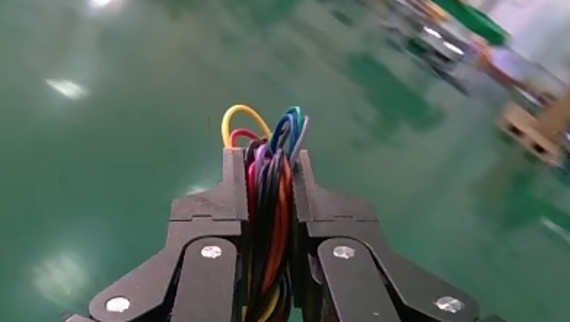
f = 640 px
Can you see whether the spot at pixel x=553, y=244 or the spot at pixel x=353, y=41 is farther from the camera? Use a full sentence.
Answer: Between the spot at pixel x=553, y=244 and the spot at pixel x=353, y=41, the greater distance from the camera belongs to the spot at pixel x=353, y=41.
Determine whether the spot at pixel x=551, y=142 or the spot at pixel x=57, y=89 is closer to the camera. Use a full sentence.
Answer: Measured from the camera, the closer of the spot at pixel x=551, y=142 and the spot at pixel x=57, y=89 is the spot at pixel x=57, y=89.
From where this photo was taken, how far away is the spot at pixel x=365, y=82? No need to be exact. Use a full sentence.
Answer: Along the camera's viewing axis, the spot at pixel x=365, y=82 is 4.2 metres out.
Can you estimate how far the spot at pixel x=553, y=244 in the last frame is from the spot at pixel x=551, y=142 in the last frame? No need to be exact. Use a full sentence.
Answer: A straight line from the spot at pixel x=551, y=142 in the last frame to the spot at pixel x=553, y=244 in the last frame would be 1.8 metres long.
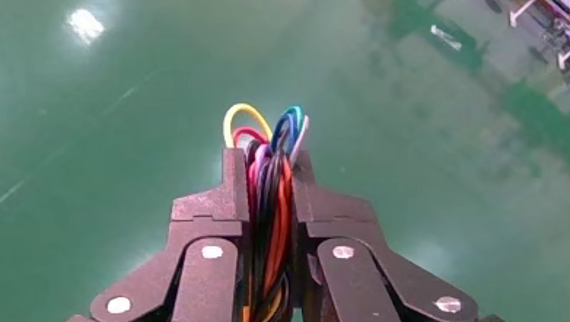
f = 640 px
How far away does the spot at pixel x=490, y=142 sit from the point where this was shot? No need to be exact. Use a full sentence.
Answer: The spot at pixel x=490, y=142 lies at roughly 3.3 metres from the camera.
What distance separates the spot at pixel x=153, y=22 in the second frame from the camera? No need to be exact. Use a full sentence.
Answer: From where the picture was taken, the spot at pixel x=153, y=22 in the second frame is about 2.2 metres away.
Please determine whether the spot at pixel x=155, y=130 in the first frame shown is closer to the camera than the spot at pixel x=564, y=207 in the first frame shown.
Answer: Yes.
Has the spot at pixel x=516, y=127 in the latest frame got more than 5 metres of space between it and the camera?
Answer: No.
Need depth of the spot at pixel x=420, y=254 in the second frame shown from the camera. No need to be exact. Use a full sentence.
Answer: The spot at pixel x=420, y=254 in the second frame shown lies at roughly 2.3 metres from the camera.
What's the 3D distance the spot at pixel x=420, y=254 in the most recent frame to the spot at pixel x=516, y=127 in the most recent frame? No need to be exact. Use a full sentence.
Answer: Measured point to point, the spot at pixel x=420, y=254 in the most recent frame and the spot at pixel x=516, y=127 in the most recent frame are 1.7 metres apart.
